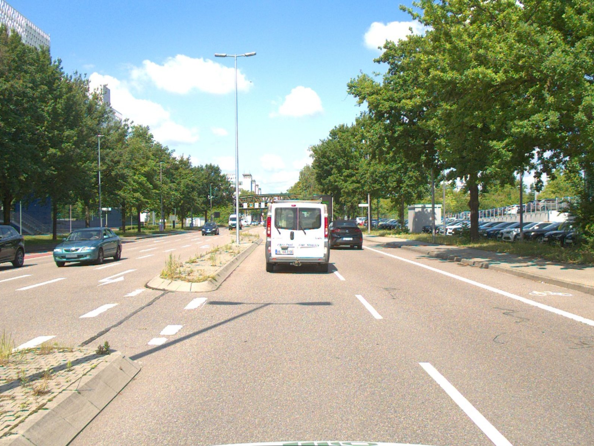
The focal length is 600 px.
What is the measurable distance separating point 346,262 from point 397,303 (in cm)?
1003

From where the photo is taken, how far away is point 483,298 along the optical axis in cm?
1203

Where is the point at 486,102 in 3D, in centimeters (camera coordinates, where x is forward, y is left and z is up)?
(2347, -742, 450)

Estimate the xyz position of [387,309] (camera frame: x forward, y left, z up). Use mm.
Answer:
(10476, -1584, -1445)

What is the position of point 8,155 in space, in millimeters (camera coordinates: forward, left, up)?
(38603, 18555, 4106)

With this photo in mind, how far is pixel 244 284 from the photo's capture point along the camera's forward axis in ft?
45.7

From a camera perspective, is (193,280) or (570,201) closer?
(193,280)

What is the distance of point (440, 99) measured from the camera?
22.5 m

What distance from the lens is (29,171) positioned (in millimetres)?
39415

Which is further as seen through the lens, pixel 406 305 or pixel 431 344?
pixel 406 305

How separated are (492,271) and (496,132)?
7921 mm

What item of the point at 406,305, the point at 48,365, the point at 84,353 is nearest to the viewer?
the point at 48,365

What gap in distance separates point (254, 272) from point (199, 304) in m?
6.28

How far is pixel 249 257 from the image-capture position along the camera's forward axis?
24039 mm

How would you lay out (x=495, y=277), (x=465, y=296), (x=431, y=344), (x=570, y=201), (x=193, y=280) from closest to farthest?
(x=431, y=344) < (x=465, y=296) < (x=193, y=280) < (x=495, y=277) < (x=570, y=201)

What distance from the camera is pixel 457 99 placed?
2283cm

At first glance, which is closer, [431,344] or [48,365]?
[48,365]

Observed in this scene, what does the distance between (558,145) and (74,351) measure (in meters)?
22.5

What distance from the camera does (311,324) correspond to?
891cm

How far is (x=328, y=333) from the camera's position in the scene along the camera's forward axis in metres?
8.17

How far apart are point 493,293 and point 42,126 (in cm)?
3902

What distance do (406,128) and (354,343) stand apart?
24.0 m

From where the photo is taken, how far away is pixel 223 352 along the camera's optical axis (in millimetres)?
6963
